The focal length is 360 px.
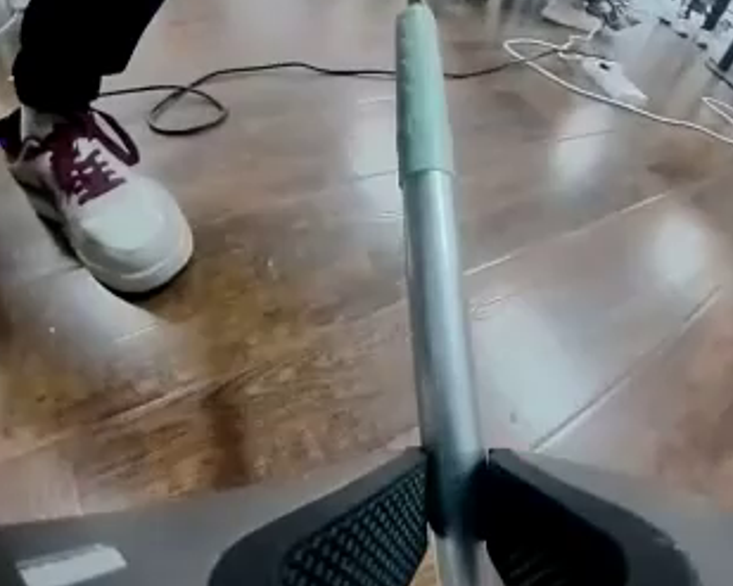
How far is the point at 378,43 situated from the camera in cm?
64.4

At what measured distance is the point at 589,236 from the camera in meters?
0.37

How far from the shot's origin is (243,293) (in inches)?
12.97

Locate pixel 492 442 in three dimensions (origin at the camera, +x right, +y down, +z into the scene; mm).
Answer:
(94, 119, 256)

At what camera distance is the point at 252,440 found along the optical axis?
0.26 m

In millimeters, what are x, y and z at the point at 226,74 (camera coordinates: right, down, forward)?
(-253, -362, 553)

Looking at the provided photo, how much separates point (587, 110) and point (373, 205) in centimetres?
51.3

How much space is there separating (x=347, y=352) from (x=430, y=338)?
202mm

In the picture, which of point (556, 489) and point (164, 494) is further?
point (164, 494)

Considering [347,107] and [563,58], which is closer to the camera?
[347,107]

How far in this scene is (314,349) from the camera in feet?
0.99

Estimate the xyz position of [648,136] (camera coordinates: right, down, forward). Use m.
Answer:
(0.548, -0.317, 0.526)

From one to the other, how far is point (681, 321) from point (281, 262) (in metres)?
0.44

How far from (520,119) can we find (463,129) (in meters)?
0.12

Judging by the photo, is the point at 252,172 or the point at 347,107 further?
the point at 347,107

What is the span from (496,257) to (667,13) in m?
3.14

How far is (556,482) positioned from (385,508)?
0.04m

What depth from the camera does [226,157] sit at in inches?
16.99

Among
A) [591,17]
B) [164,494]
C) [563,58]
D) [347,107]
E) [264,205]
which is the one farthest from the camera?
[591,17]

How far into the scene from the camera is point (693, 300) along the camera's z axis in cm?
31.9

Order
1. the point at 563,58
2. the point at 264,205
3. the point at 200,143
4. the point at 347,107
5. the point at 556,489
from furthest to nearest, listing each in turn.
the point at 563,58 > the point at 347,107 > the point at 200,143 > the point at 264,205 > the point at 556,489

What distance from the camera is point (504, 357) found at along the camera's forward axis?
11.55 inches

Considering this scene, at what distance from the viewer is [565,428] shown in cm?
25.7
